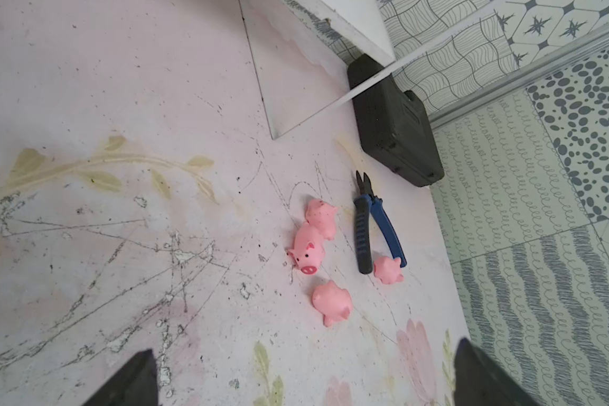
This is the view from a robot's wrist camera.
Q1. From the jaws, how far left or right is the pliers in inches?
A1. For the pliers: 3.3 inches right.

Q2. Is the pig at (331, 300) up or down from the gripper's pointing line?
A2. Go down.

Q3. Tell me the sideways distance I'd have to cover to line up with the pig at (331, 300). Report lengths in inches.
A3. Roughly 0.9 inches right.

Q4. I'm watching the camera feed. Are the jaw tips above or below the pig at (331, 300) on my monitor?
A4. The jaw tips appear below the pig at (331, 300) in the photo.

